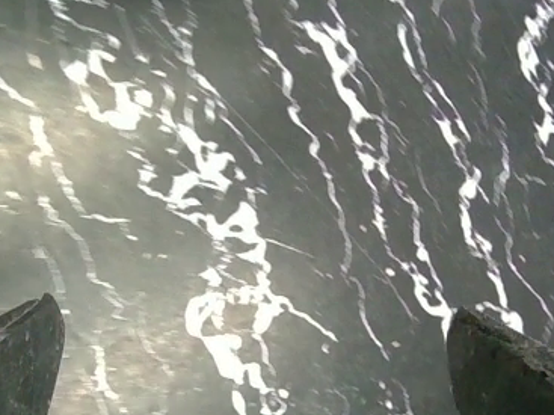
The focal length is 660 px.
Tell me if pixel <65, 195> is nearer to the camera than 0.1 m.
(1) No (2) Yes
(1) No
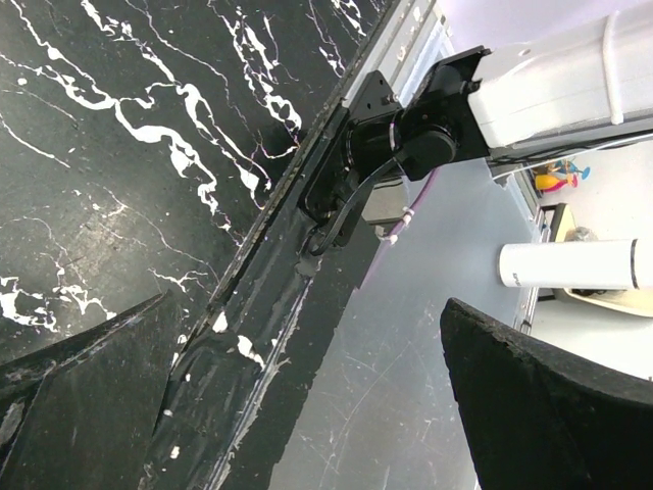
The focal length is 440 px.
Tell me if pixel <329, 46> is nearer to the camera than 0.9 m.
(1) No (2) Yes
(2) Yes
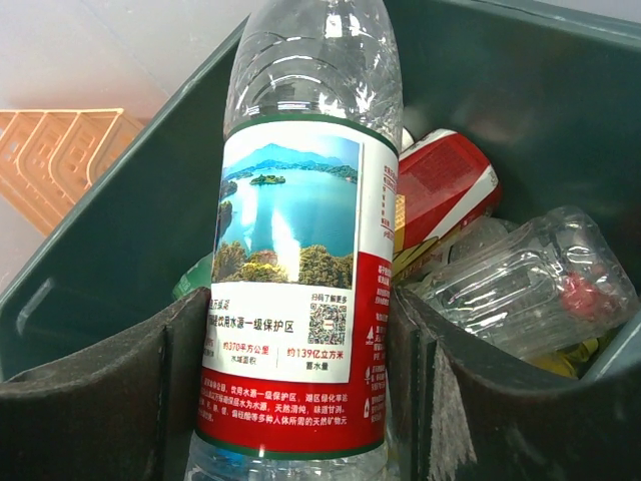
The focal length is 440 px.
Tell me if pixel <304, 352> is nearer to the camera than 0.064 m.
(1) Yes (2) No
(2) No
